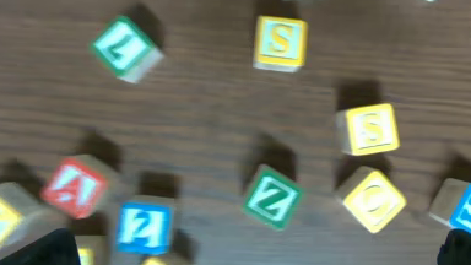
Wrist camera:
Q: How far should I advance the hand so its fingertips are level with the green-edged cube near <275, 193> (mm)? A rough figure will do.
A: 133
Q: How far should I advance the hand so its fingertips are level with the yellow-faced cube near <281, 32> (mm)? A rough figure will do.
A: 182
Q: what sideways move puts the gripper in line with the green-edged cube near <275, 193> (mm)? A rough figure will do. Positive means right.
A: 13
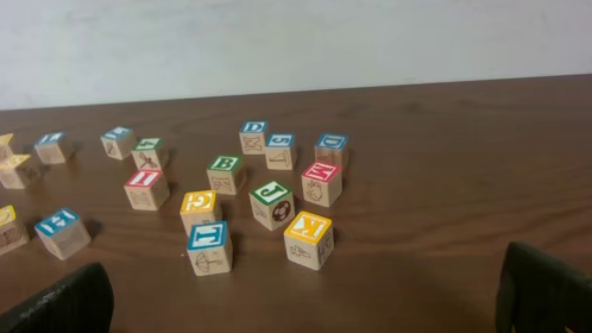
Q: How far should I advance the hand so its fingertips are level with the yellow-faced cube near <4, 232> (mm)? A rough figure will do.
A: 219
Q: what sideways move puts the gripper in line with the yellow-faced cube near <4, 232> (mm)? A rough figure will do. Count right as positive.
A: -274
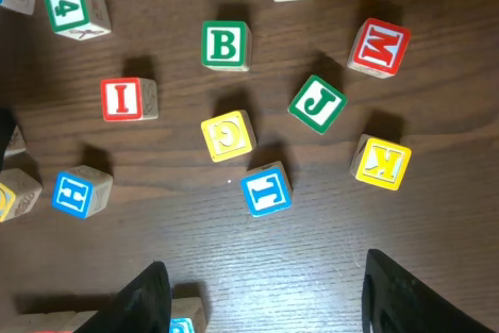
Q: How far should I advance the hand so its fingertips are level with the yellow-faced cube near <226, 129> (mm)? A rough figure will do.
A: 159
Q: what sideways move puts the gripper in line with the green-edged cube near <226, 34> (mm)? A rough figure will do. Positive means right.
A: -22
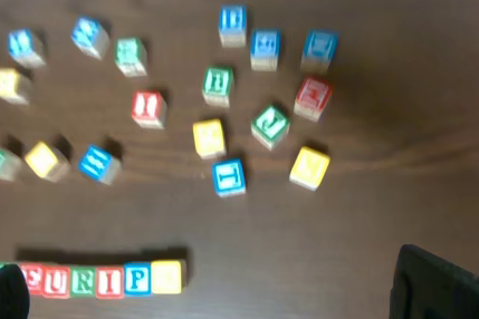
Q: How far should I advance the hand so its fingertips are level with the blue cube near <229, 179> (mm)? A rough figure will do.
A: 259
Q: what sideways move puts the gripper in line with the blue cube near <229, 179> (mm)? A rough figure will do. Use signs: + is right.
A: 29
